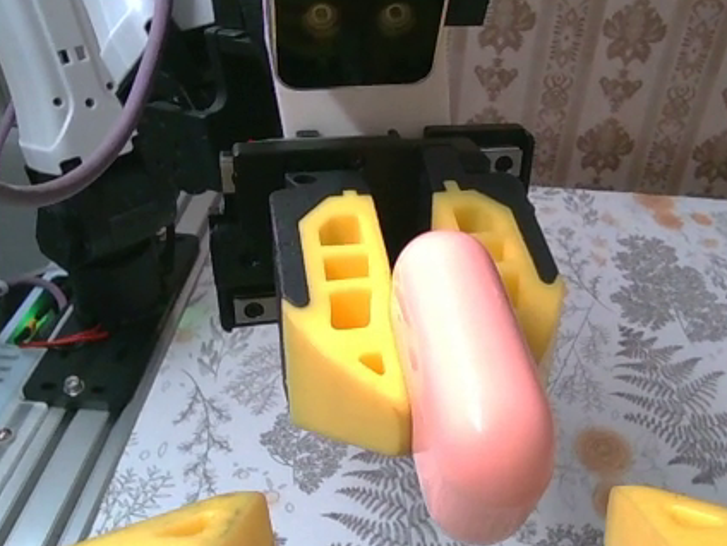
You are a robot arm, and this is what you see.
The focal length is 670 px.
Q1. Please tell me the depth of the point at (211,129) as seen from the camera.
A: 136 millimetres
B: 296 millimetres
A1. B

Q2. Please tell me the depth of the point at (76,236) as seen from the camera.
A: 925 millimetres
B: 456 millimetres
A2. B

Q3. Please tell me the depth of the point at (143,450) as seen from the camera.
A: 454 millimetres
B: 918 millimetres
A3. A

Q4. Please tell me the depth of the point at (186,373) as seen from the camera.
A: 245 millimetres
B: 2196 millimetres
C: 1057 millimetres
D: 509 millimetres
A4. D

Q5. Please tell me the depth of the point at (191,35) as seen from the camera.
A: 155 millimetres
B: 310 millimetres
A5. B

